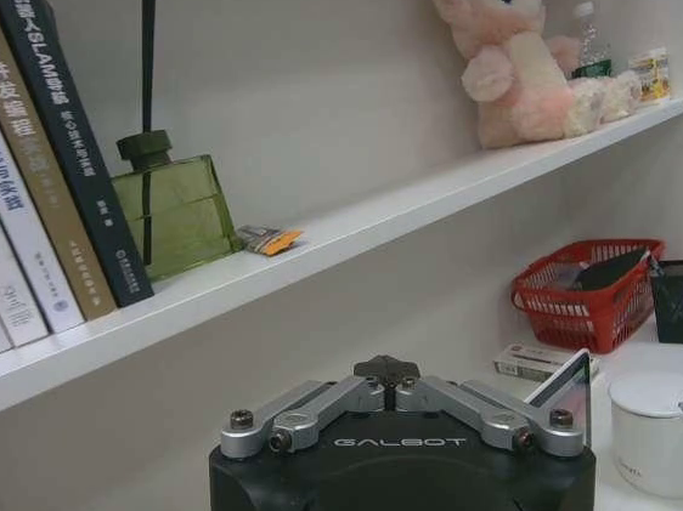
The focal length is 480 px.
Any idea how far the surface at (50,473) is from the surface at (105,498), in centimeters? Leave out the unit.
6.1

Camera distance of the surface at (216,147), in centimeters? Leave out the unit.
54.5

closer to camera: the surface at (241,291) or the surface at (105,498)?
surface at (241,291)

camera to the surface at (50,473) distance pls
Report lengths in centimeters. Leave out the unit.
46.7

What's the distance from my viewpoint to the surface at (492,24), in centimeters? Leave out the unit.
64.2

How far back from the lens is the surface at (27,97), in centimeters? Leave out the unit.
29.3

